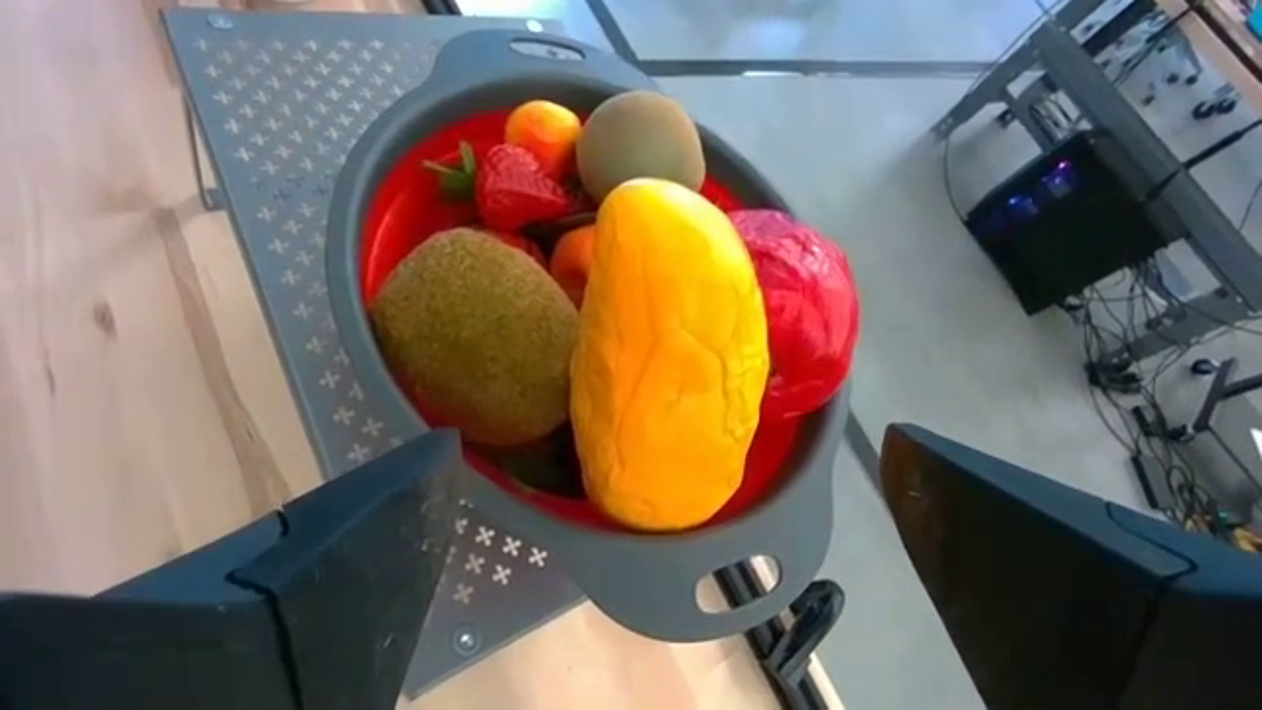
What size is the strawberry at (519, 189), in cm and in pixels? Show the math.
True size ≈ 2.9 cm
Edges: (507, 144), (529, 222)
Size in pixels = √((529 - 507)² + (222 - 144)²) = 81 px
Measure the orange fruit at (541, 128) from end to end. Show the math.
True size ≈ 2.8 cm
Edges: (516, 109), (572, 152)
Size in pixels = √((572 - 516)² + (152 - 109)²) = 71 px
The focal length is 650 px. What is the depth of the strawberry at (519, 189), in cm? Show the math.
Distance = focal length · true size / size in pixels = 650 · 2.9 / 81 = 23.3 cm
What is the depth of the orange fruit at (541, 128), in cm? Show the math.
Distance = focal length · true size / size in pixels = 650 · 2.8 / 71 = 25.6 cm
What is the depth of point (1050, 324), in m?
2.320
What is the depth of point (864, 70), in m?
2.592
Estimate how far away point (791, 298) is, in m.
0.206
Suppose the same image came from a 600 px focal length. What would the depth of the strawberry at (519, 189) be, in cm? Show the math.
Distance = focal length · true size / size in pixels = 600 · 2.9 / 81 = 21.5 cm
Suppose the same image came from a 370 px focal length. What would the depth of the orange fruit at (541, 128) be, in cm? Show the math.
Distance = focal length · true size / size in pixels = 370 · 2.8 / 71 = 14.6 cm
